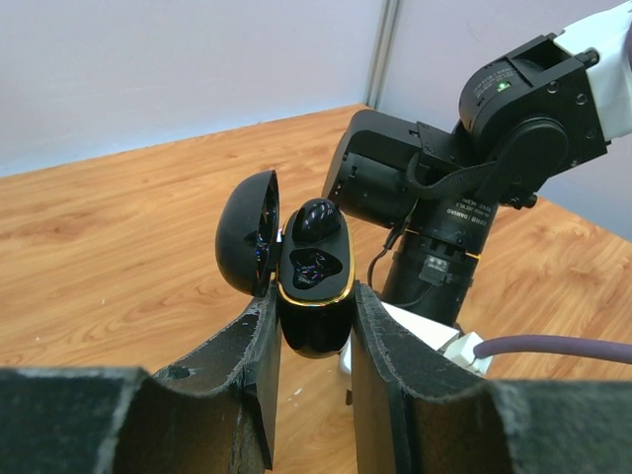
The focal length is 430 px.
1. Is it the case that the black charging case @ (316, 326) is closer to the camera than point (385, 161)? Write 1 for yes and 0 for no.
1
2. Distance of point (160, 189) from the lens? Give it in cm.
61 centimeters
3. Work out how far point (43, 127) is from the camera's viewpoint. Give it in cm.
60 centimeters
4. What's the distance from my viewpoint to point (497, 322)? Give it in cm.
48 centimeters
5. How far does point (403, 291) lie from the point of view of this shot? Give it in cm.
29 centimeters
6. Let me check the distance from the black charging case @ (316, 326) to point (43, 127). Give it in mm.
651 millimeters
